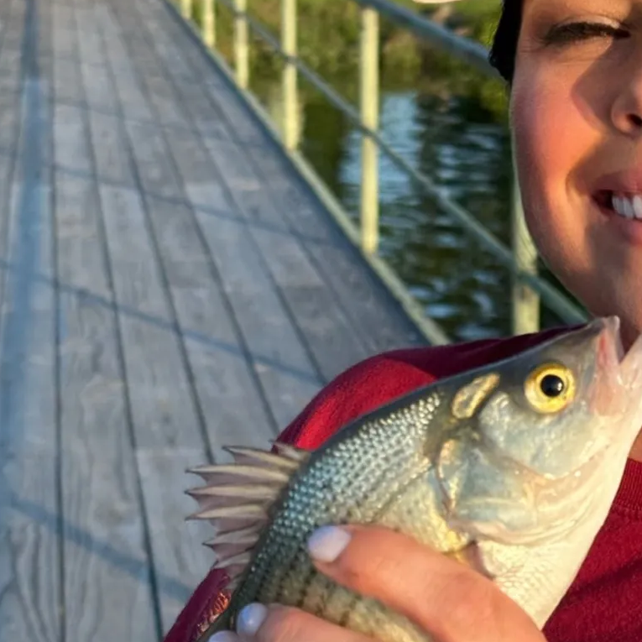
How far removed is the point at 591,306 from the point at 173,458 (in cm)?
262

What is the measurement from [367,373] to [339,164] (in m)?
11.1

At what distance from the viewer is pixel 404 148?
12.6 metres

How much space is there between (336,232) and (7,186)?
1.78m

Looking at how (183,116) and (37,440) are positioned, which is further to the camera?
(183,116)

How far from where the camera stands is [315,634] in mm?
939

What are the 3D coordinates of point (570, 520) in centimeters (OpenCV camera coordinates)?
(15, 12, 93)

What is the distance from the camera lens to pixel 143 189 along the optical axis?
688 cm

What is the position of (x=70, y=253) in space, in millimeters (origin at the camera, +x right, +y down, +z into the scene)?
(-918, -249, 5771)

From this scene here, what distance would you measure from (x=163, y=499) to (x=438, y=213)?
7.55 m

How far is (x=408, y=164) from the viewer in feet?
16.3

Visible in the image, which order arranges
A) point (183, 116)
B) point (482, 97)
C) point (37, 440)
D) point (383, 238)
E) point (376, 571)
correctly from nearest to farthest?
1. point (376, 571)
2. point (37, 440)
3. point (183, 116)
4. point (383, 238)
5. point (482, 97)

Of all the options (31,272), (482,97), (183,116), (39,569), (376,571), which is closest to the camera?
(376,571)

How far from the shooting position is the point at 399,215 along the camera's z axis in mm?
10832

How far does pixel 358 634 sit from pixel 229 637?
0.40 feet

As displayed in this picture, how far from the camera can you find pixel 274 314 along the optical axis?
4.91m

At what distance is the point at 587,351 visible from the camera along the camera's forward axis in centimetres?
97

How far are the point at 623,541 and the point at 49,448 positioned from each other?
288cm

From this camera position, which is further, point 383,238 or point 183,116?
point 383,238

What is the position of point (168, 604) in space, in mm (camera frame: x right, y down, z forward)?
(-293, 546, 3081)

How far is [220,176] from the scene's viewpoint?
7095 millimetres

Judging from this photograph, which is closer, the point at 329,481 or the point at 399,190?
the point at 329,481

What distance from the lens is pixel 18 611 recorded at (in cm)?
306
